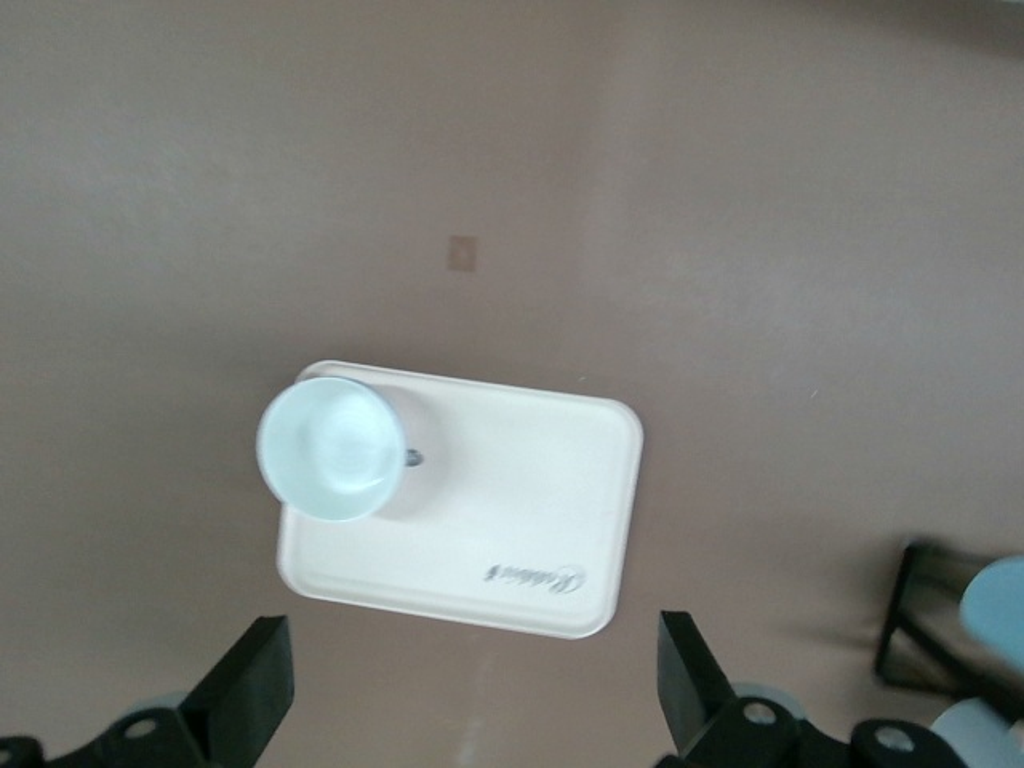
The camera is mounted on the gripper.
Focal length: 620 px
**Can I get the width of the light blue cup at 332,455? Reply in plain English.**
Looks like 12.3 cm.

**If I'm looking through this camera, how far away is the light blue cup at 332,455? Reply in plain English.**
Close to 53.7 cm.

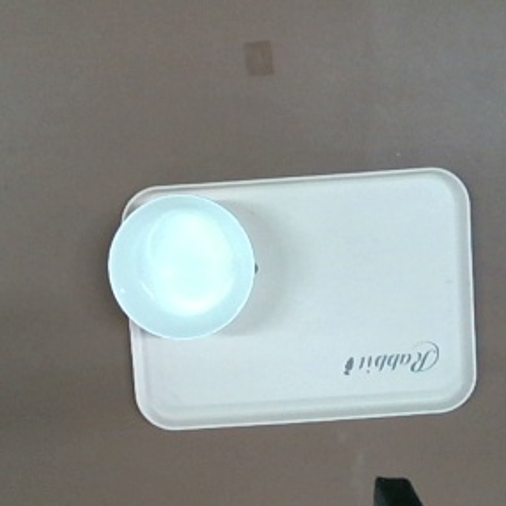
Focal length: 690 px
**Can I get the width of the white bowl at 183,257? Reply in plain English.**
Looks like 12.0 cm.

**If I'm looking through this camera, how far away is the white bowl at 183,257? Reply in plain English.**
Close to 59.3 cm.

